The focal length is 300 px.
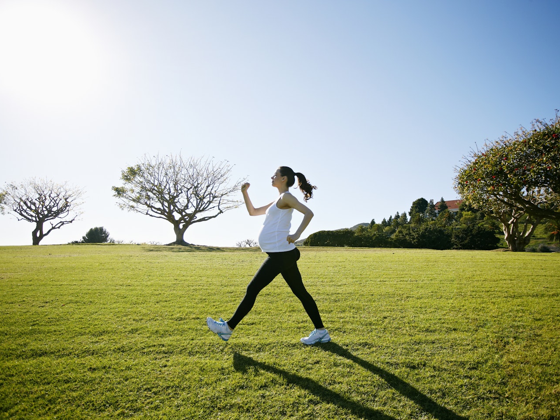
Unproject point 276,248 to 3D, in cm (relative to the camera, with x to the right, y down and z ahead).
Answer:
(-4, 52, 402)

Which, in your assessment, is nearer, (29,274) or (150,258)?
(29,274)

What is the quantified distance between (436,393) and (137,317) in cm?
439

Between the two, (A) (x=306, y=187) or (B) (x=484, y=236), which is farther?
(B) (x=484, y=236)

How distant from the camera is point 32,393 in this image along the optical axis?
2.88 meters

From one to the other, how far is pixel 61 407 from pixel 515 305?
7.08 meters

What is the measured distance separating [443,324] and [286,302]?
274 cm

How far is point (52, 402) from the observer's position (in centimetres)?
277

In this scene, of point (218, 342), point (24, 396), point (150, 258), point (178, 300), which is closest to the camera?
point (24, 396)

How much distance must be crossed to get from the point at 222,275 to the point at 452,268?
7752mm

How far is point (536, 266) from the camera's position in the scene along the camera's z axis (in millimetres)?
10712

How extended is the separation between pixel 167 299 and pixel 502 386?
5507mm

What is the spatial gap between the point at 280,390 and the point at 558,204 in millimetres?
29192

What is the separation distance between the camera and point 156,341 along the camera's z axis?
4015 mm

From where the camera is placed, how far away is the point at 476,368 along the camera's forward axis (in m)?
3.27

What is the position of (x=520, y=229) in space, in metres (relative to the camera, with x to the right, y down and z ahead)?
(33.43, 2.74, 40.65)

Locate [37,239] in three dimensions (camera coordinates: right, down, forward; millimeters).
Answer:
(-35642, 4329, 46267)

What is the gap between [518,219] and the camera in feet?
85.1

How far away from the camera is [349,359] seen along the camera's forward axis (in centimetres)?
352

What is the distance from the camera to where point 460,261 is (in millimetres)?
12270

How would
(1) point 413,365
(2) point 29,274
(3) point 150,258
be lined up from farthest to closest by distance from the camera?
(3) point 150,258 > (2) point 29,274 > (1) point 413,365

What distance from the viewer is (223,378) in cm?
312
